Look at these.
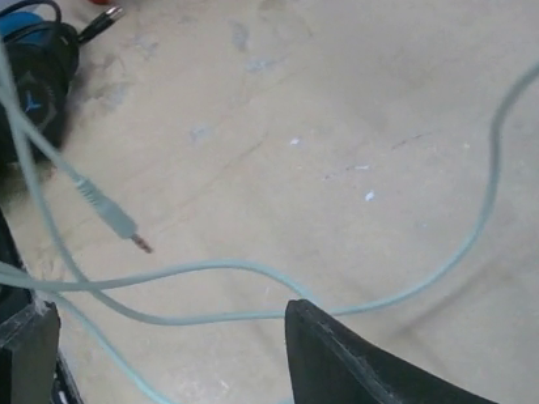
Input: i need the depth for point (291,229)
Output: 372 millimeters
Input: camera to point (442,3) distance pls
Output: 414 millimeters
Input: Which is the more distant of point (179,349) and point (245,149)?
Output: point (245,149)
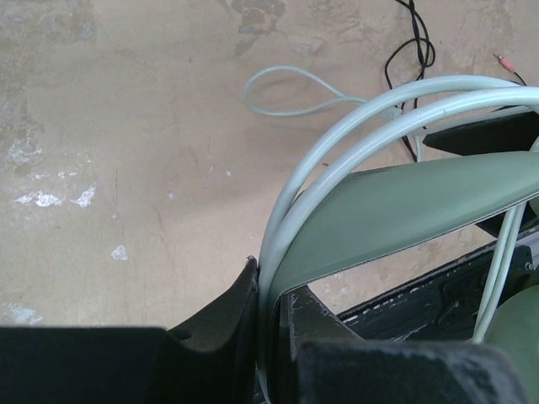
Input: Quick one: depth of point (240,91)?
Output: 442 millimeters
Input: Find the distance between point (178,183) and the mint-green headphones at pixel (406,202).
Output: 349 millimeters
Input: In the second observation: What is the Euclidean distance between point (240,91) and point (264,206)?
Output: 143 millimeters
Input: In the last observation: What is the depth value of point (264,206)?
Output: 462 millimeters
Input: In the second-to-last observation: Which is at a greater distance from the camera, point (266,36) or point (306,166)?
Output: point (266,36)
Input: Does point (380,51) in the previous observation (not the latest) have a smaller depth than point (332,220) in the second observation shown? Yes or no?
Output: no
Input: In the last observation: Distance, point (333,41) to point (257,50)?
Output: 106 millimeters
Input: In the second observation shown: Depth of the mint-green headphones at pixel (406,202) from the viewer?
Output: 114 millimeters
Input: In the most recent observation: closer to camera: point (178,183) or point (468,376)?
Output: point (468,376)
